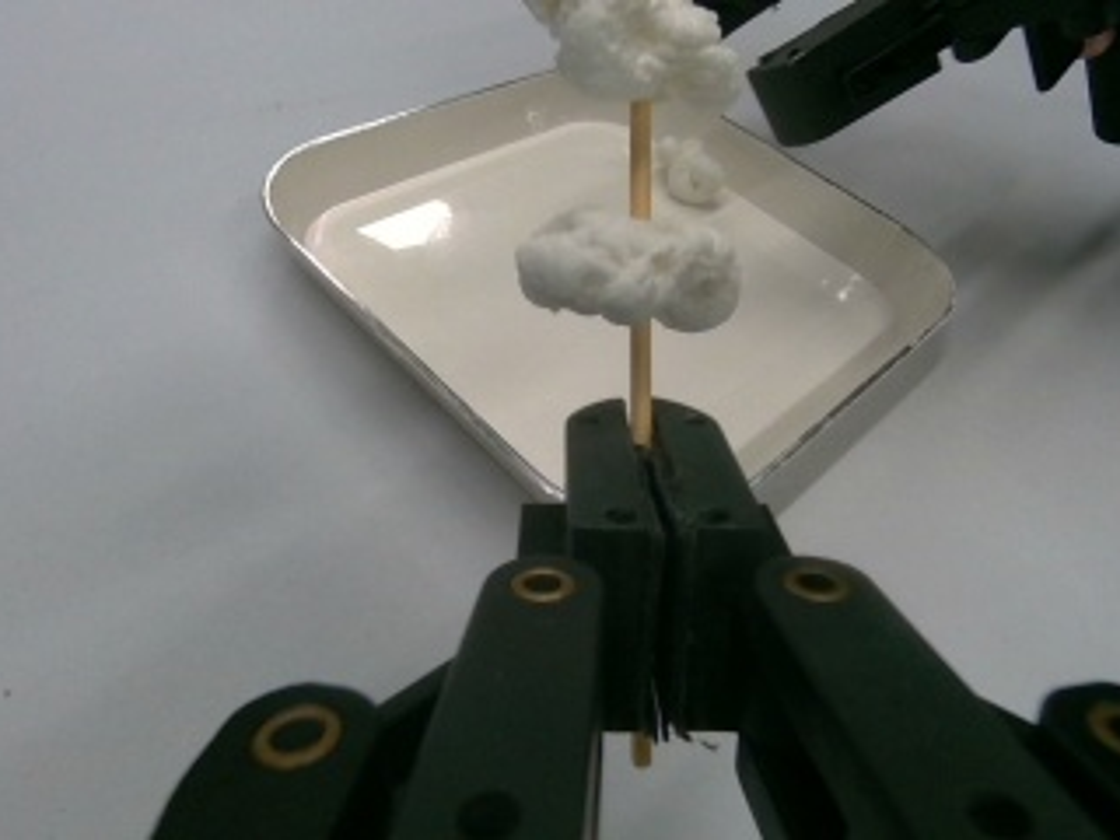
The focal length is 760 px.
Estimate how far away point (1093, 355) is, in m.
0.23
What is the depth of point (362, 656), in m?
0.14
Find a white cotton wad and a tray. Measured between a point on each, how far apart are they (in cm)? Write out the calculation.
White cotton wad: at (614, 267), depth ~ 9.2 cm
Tray: at (404, 201), depth ~ 22.5 cm
Gap in the image plane ~ 7.0 cm
Depth gap = 22.5 - 9.2 = 13.3 cm
Distance = sqrt(gap in the image plane**2 + depth gap**2) = sqrt(7.0**2 + 13.3**2) = 15.0 cm
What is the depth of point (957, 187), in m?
0.29
